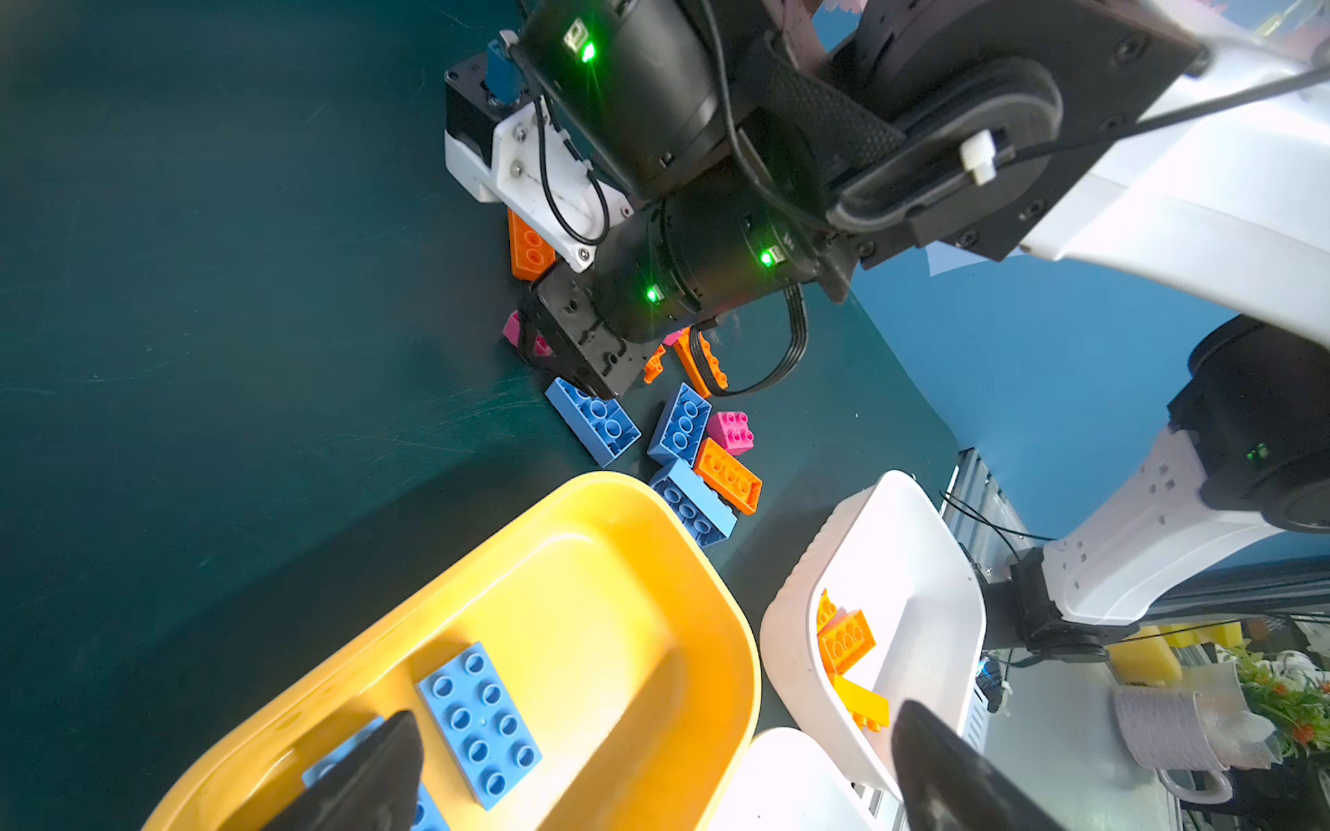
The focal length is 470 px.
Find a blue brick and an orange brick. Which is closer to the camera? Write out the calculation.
Blue brick: at (487, 737), depth ≈ 22.1 cm
Orange brick: at (722, 471), depth ≈ 38.4 cm
Depths: 22.1 < 38.4
Answer: blue brick
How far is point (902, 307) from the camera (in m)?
0.665
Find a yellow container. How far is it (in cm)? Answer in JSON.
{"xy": [598, 607], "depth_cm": 29.3}
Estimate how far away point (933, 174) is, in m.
0.130
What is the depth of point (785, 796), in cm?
30.5
